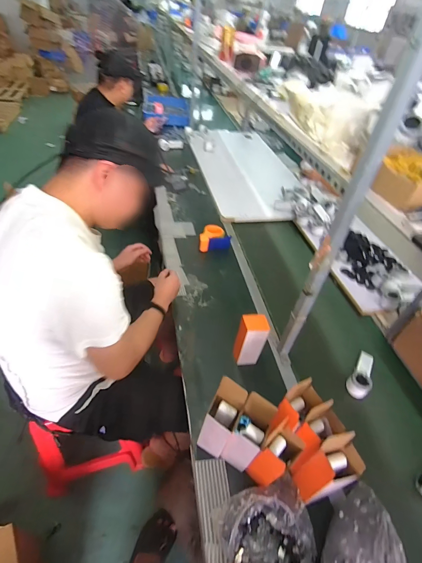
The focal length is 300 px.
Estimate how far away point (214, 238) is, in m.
1.292
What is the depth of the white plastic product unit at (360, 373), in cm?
94.2
